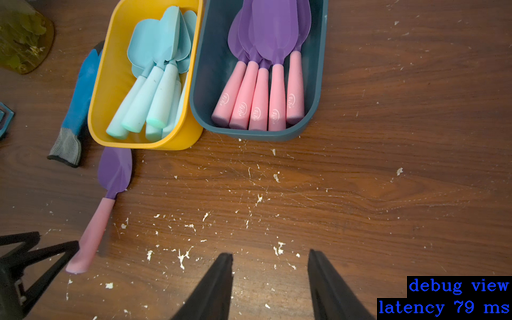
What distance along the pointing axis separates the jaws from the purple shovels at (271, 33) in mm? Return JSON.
{"estimate_mm": 256}
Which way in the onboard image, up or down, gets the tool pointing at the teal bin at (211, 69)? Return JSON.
{"estimate": "up"}
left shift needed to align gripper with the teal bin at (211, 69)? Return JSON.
{"estimate": true}
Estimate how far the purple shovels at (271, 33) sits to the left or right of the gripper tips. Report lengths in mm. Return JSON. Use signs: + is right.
{"right_mm": 8}
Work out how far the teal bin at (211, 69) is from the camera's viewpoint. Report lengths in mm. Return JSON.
{"estimate_mm": 266}
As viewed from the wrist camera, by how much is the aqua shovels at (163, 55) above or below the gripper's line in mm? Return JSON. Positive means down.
{"down_mm": -102}
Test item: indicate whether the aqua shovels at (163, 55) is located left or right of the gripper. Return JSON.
{"estimate": "left"}
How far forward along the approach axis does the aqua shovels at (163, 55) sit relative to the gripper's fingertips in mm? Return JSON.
{"estimate_mm": 273}
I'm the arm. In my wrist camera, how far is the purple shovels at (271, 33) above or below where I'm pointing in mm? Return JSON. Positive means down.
{"down_mm": -127}
